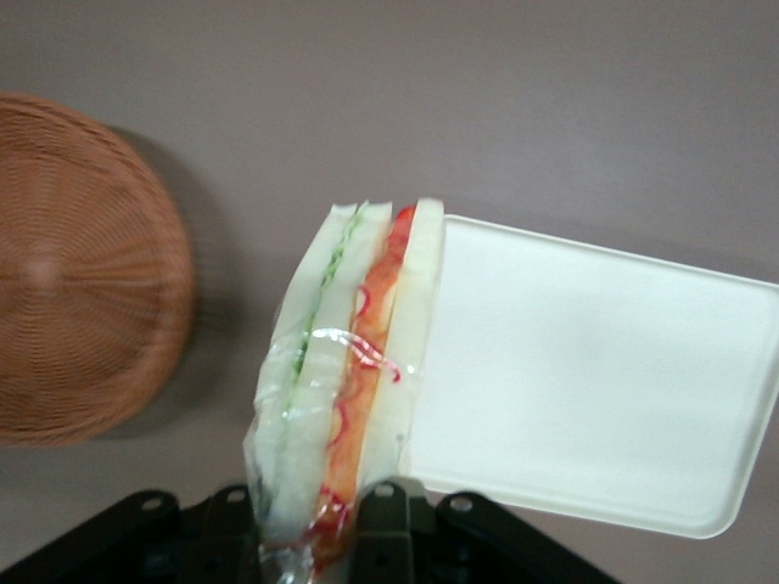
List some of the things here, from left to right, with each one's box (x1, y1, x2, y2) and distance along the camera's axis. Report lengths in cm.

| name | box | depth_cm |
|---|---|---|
| brown wicker basket | [0, 94, 195, 445] | 42.7 |
| white rectangular tray | [409, 215, 779, 538] | 45.9 |

